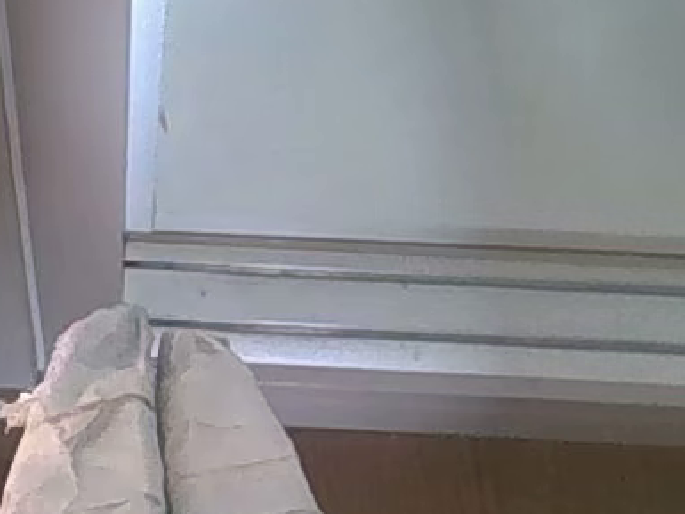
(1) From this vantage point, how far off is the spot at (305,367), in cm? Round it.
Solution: 77 cm.
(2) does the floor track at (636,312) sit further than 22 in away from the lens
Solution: Yes.
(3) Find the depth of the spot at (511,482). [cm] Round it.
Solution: 82 cm.
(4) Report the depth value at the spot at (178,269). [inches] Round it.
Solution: 31 in.
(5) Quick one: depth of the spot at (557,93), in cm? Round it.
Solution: 90 cm.
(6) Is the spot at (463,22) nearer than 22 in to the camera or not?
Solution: No.
